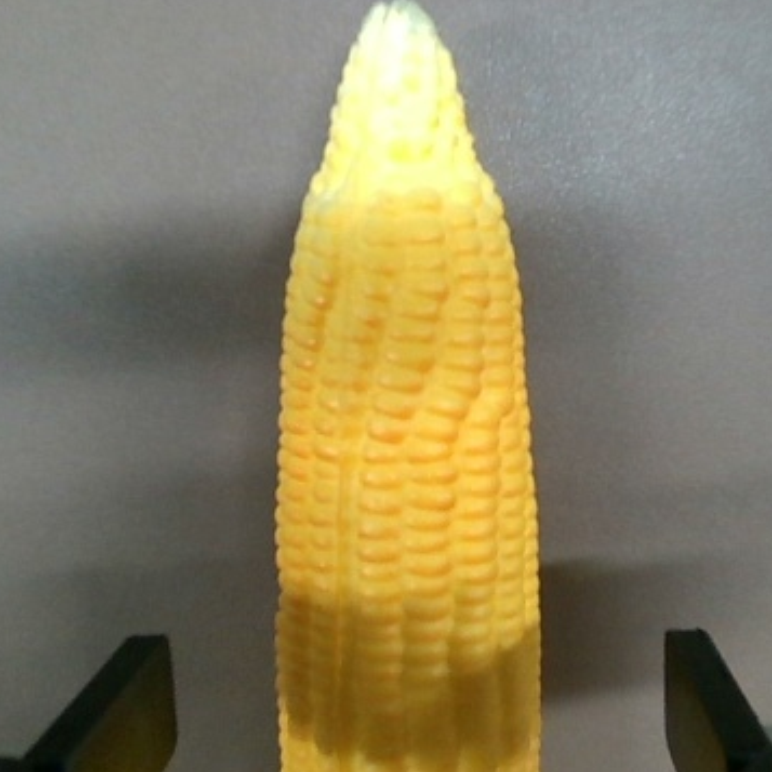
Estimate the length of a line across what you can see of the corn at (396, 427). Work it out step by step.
Physical size ≈ 4.3 cm
Edges: (282, 427), (528, 427)
Size in the image = 528 - 282 = 246 px
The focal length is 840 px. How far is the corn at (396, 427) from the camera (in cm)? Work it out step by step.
Depth = focal length · physical size / size in the image = 840 · 4.3 / 246 = 14.7 cm
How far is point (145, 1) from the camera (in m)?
0.155
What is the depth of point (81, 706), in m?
0.122
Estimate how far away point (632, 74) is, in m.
0.161
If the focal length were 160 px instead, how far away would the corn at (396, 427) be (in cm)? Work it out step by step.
Depth = focal length · physical size / size in the image = 160 · 4.3 / 246 = 2.8 cm
